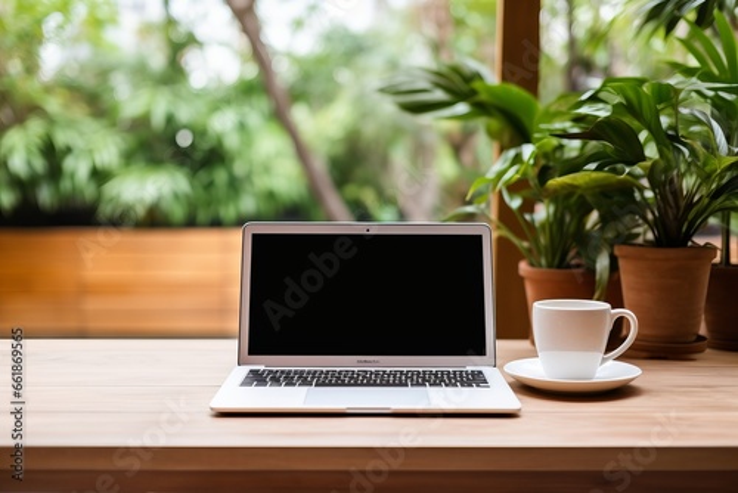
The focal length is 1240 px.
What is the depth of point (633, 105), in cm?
153.4
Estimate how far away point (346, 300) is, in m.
1.513
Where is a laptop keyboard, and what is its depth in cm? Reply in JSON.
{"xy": [365, 378], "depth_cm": 145.3}
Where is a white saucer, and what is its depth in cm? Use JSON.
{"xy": [573, 385], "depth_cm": 140.1}
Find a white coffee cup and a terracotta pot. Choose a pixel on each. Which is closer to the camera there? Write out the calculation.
White coffee cup: at (576, 335), depth ≈ 142.2 cm
Terracotta pot: at (666, 295), depth ≈ 159.9 cm
Comparison: 142.2 < 159.9
Answer: white coffee cup
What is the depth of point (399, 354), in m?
1.497
